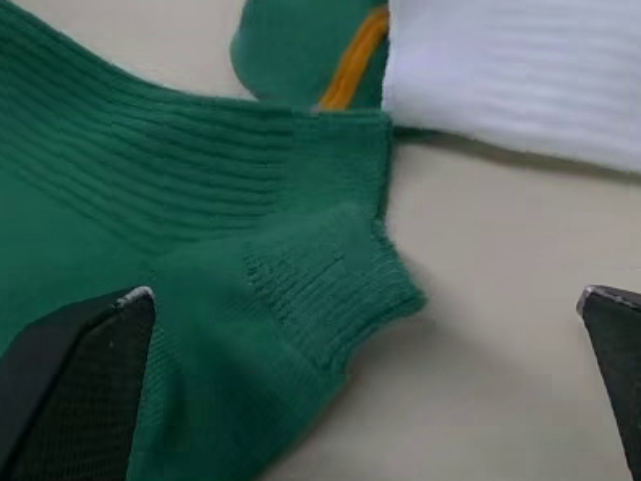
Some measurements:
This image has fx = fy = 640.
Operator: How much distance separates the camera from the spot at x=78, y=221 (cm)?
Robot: 13.5
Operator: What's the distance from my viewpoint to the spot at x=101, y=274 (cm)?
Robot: 12.6
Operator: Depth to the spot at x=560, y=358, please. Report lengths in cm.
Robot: 10.8
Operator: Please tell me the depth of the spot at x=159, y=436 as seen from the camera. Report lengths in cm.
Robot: 10.5
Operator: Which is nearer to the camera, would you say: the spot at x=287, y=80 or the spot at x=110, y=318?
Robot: spot at x=110, y=318
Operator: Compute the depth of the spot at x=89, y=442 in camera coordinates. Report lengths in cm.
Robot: 7.2
